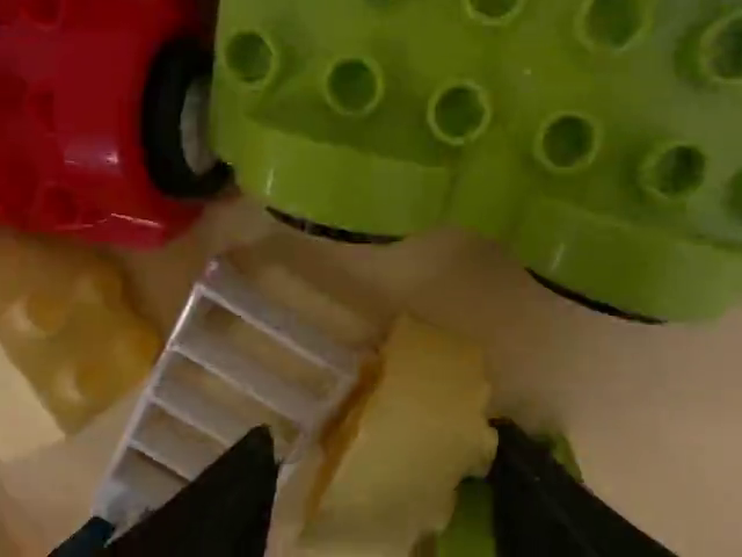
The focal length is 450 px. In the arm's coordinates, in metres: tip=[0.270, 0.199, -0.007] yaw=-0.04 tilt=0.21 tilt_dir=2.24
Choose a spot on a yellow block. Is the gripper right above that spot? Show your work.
Yellow block: at (412, 424)
Going straight down, the gripper lands at: (383, 447)
Error right in the picture ≈ 0.006 m
Error up in the picture ≈ 0.011 m
Picture right, in the arm's axes = (cos(yaw), sin(yaw)) = (cos(-0.04), sin(-0.04)) = (0.999, -0.040)
Picture up, in the arm's axes = (-sin(yaw), cos(yaw)) = (0.040, 0.999)
Move = error right × picture right + error up × picture up = 0.006 × (0.999, -0.040) + 0.011 × (0.040, 0.999) = (0.006, 0.011) m
Goal = tip + move = (0.270, 0.199) + (0.006, 0.011) = (0.276, 0.210) m
Distance to move = √(0.006² + 0.011²) = 0.013 m
Lined up (within 0.02 m)? 0.013 < 0.02, so yes
